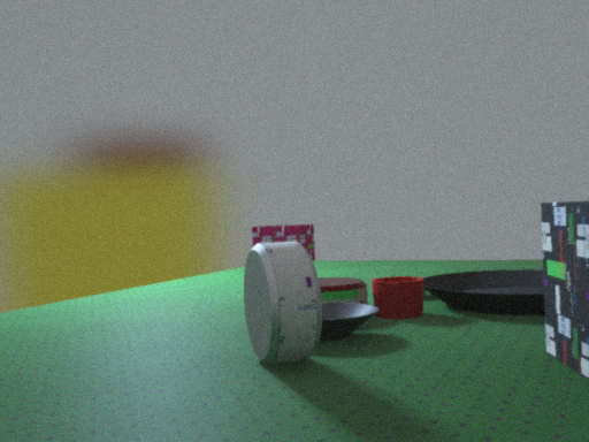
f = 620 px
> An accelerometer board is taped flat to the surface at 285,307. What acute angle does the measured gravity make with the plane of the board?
3°
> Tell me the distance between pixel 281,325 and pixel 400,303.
217 millimeters
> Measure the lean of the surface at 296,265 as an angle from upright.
42°
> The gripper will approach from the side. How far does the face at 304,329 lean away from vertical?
19°
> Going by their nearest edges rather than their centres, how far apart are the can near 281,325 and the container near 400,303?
140 millimeters
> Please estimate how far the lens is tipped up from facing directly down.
89°
